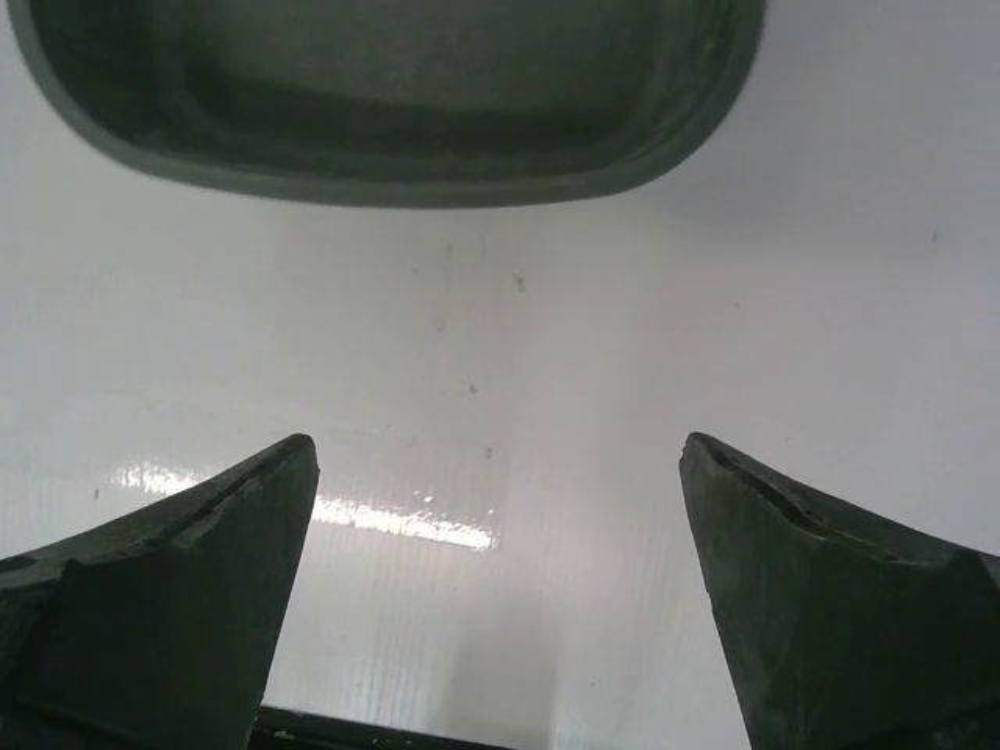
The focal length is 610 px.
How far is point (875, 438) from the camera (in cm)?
27.6
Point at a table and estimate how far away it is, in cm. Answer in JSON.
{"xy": [516, 346], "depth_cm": 27.8}
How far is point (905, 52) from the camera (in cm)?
24.8
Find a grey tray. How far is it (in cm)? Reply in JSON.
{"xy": [392, 94], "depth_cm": 26.0}
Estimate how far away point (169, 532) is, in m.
0.086
